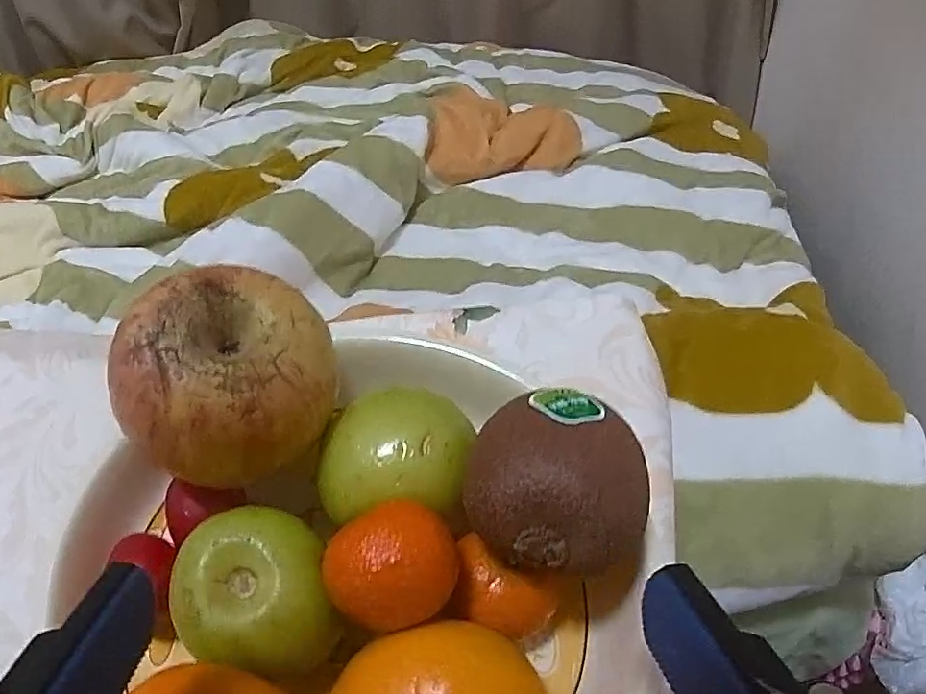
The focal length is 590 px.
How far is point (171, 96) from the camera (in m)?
0.879
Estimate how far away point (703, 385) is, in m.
0.373
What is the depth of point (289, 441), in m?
0.165
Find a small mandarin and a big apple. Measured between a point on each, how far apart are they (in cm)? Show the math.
Small mandarin: pixel (391, 567), depth ~ 14.2 cm
Big apple: pixel (223, 375), depth ~ 15.5 cm
Difference in the image plane ~ 6.6 cm
Depth difference = 15.5 - 14.2 = 1.3 cm
Total distance = sqrt(difference in the image plane**2 + depth difference**2) = sqrt(6.6**2 + 1.3**2) = 6.7 cm
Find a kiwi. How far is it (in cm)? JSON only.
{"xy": [557, 486], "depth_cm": 14.0}
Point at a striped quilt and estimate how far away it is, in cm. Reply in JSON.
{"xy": [355, 203], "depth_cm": 59.5}
